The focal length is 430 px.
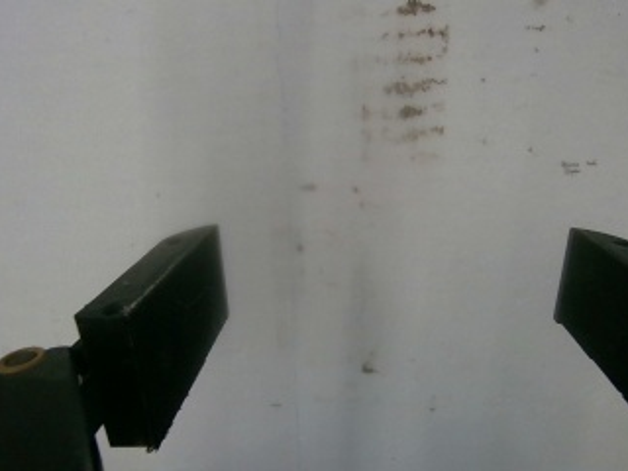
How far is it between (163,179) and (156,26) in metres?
0.072

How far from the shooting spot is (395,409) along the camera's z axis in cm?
23.1

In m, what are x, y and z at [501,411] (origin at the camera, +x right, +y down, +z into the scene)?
(0.101, 0.095, 0.222)

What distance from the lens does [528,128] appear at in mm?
189

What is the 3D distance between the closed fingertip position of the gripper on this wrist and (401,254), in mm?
103

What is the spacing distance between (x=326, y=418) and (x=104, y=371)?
0.190 m

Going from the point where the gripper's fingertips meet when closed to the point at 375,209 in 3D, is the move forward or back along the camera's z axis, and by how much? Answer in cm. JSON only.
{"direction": "forward", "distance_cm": 9.6}

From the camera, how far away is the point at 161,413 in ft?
0.260

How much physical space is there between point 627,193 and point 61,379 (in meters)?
0.225

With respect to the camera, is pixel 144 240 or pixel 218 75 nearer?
pixel 218 75

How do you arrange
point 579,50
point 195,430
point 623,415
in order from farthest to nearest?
point 195,430
point 623,415
point 579,50

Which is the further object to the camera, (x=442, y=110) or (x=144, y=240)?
(x=144, y=240)

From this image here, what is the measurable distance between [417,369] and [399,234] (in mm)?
75

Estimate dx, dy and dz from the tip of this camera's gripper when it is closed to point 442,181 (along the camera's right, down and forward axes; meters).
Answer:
(0.043, -0.034, 0.088)

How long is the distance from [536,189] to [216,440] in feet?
0.735

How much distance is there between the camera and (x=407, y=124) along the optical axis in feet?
0.649

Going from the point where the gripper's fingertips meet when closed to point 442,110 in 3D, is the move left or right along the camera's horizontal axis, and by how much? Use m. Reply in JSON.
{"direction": "right", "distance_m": 0.041}

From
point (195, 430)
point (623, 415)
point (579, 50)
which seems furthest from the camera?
point (195, 430)

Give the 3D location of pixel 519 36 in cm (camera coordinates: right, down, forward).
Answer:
(9.1, -8.9, 18.2)

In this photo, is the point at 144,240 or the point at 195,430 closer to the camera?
the point at 144,240

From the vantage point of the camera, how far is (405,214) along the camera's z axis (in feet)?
0.679

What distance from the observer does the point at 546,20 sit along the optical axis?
178 millimetres

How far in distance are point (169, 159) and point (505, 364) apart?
202mm

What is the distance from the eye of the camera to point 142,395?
74 mm

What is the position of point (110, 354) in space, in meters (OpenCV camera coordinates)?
(-0.032, 0.019, 0.071)

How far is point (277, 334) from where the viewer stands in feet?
0.763

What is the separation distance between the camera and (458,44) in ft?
0.612
